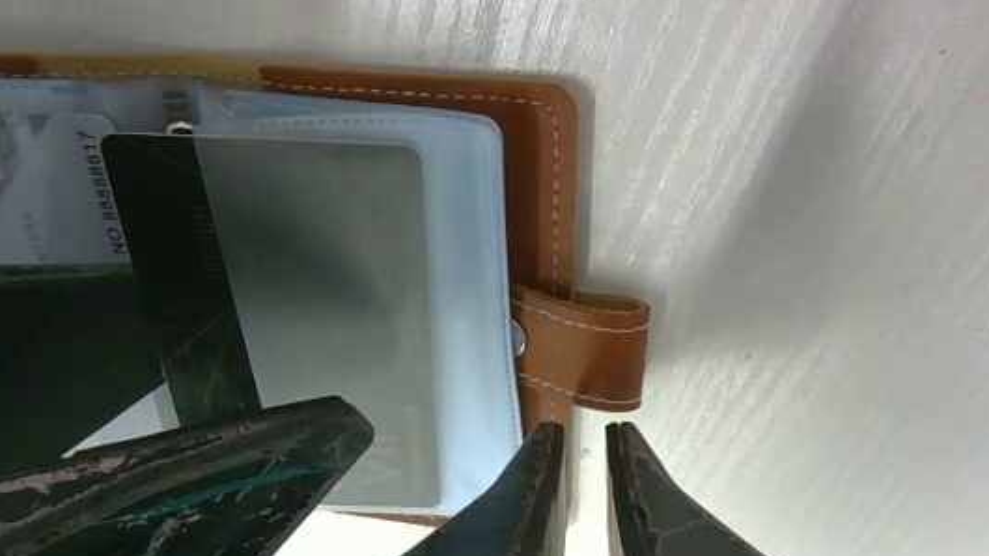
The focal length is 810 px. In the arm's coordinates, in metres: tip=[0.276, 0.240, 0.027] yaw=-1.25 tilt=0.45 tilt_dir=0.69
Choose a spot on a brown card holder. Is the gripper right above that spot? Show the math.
Brown card holder: pixel (586, 329)
Where the gripper would land: (593, 403)
Offset right in the picture ≈ -0.002 m
Offset up in the picture ≈ 0.017 m
Picture right, in the arm's axes = (cos(yaw), sin(yaw)) = (cos(-1.25), sin(-1.25)) = (0.315, -0.949)
Picture up, in the arm's axes = (-sin(yaw), cos(yaw)) = (0.949, 0.315)
Move = offset right × picture right + offset up × picture up = -0.002 × (0.315, -0.949) + 0.017 × (0.949, 0.315) = (0.016, 0.007) m
New position = tip + move = (0.276, 0.240) + (0.016, 0.007) = (0.292, 0.247) m
Length of the move = √(0.016² + 0.007²) = 0.017 m
Lined up (within 0.02 m)? 0.017 < 0.02, so yes
